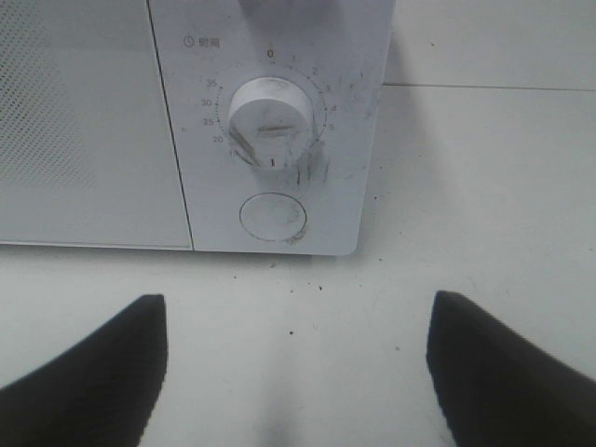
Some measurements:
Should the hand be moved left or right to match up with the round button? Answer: left
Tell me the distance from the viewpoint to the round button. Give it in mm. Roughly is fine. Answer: 247
